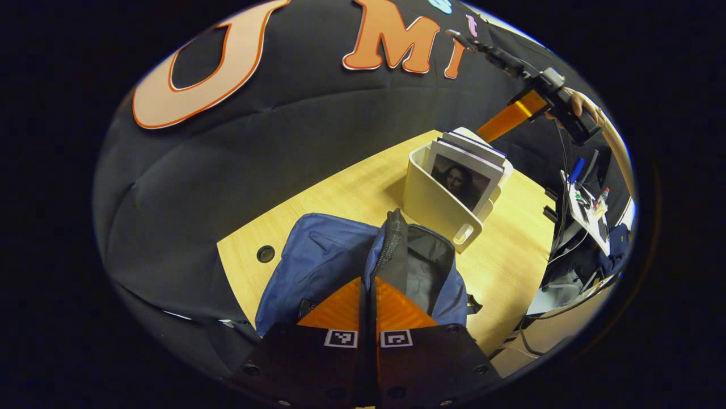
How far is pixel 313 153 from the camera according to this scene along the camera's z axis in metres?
0.443

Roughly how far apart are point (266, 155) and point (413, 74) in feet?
1.577

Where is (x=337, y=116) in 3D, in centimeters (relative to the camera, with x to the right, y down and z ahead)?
(-6.0, -25.5, 39.1)

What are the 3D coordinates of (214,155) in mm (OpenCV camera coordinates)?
(-304, -121, 266)

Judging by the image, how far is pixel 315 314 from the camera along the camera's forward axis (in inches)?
3.38

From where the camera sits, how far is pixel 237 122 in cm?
24.9

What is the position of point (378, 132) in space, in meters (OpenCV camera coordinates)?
(0.051, -0.272, 0.532)

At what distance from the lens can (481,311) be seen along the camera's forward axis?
0.941 ft

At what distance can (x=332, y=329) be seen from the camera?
0.073 meters

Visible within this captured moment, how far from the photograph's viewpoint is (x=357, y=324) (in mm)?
78

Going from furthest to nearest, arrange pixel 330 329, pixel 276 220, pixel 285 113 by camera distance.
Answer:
pixel 276 220 → pixel 285 113 → pixel 330 329

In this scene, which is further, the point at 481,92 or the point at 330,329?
the point at 481,92

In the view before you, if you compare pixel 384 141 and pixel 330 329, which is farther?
pixel 384 141

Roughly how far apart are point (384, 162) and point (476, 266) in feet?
1.454

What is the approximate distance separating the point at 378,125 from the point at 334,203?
30.2 cm

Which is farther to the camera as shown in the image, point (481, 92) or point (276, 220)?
point (481, 92)

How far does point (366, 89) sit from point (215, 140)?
1.206ft

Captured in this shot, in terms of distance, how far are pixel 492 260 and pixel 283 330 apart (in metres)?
0.494

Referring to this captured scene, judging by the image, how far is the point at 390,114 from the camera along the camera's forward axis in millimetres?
493

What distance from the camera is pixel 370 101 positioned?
0.403 meters

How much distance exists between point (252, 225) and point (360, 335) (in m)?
0.434

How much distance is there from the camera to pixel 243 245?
0.367 m

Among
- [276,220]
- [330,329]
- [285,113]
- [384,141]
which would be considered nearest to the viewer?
[330,329]
